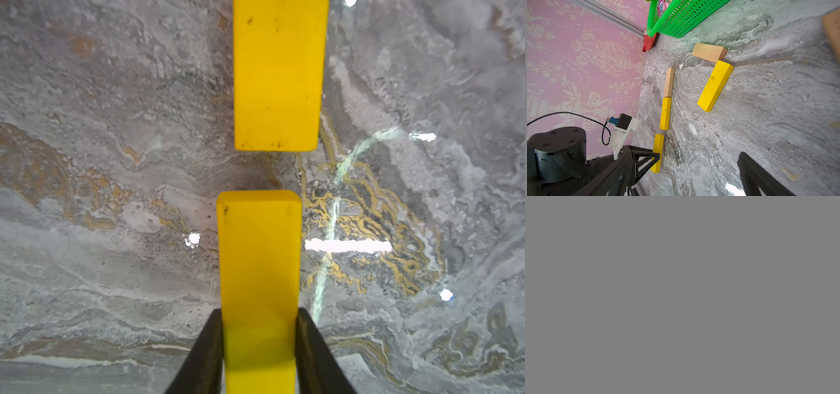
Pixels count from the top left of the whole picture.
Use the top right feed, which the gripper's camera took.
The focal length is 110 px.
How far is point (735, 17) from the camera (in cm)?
21.1
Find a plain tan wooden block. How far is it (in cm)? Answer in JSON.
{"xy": [669, 82], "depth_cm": 34.4}
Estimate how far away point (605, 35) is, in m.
0.58
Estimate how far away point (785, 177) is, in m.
0.12
